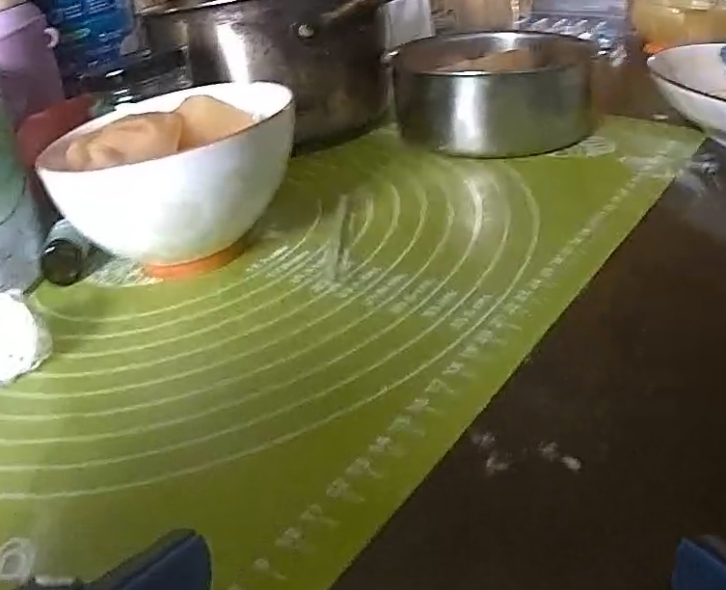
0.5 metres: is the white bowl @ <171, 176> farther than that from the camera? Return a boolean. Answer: false
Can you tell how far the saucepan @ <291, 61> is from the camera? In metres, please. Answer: 0.444 metres
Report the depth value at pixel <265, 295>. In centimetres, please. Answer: 32.0 centimetres
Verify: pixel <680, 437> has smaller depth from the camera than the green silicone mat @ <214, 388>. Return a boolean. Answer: true
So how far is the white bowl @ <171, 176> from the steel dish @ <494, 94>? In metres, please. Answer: 0.189 metres
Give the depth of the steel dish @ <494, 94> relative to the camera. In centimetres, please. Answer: 39.6 centimetres
